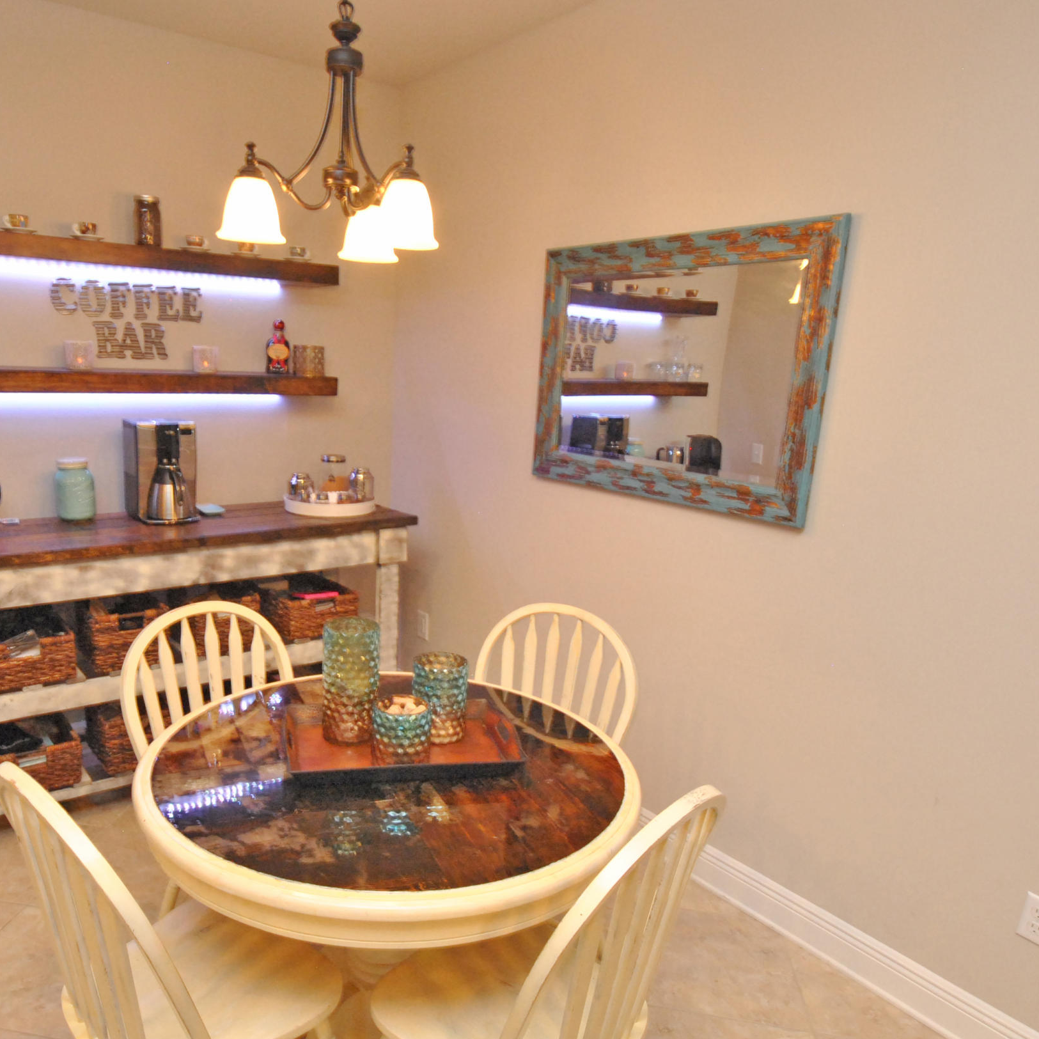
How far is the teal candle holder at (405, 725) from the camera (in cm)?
170.0
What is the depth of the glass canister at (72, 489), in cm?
298.7
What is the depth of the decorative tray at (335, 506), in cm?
337.2
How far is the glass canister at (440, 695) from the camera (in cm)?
181.5
